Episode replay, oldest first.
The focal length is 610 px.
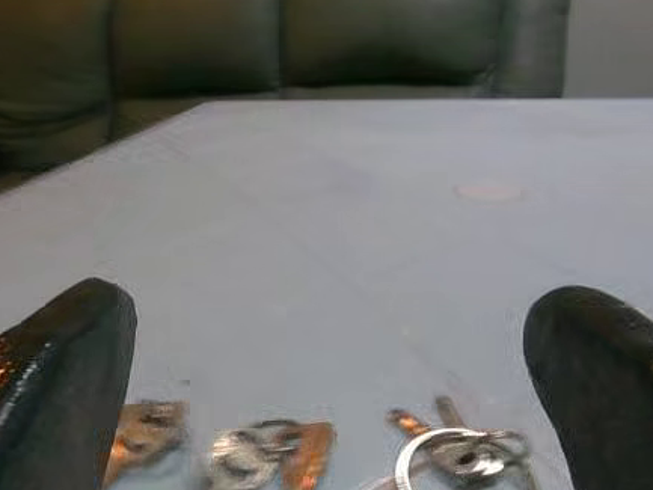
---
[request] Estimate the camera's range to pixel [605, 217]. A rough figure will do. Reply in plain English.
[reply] Around 405 mm.
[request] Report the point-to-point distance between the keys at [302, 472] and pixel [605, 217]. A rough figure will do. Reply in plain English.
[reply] Just about 297 mm.
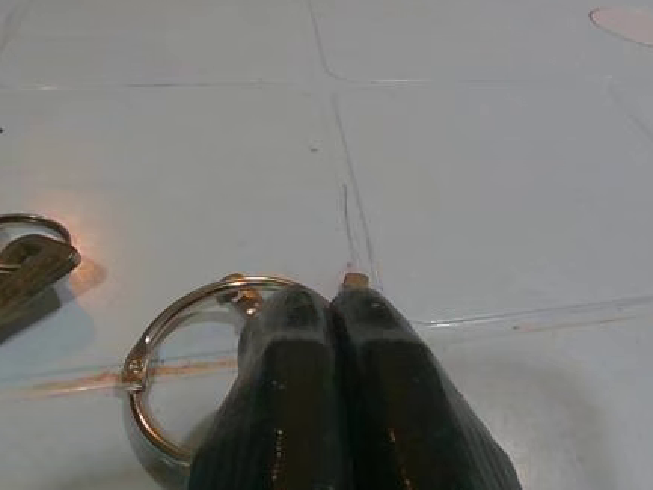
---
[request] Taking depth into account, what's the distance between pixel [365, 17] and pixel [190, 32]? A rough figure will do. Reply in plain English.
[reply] I get 74 mm.
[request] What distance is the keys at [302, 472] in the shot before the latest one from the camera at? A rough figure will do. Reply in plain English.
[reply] The camera is 192 mm from the keys at [302, 472] in the shot before the latest one.
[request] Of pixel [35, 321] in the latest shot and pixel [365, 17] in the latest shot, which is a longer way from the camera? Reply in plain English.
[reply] pixel [365, 17] in the latest shot
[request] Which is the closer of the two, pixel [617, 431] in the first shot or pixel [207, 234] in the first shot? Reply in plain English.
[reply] Pixel [617, 431] in the first shot is closest.
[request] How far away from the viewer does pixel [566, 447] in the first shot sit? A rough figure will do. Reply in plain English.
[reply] 92 mm or so.
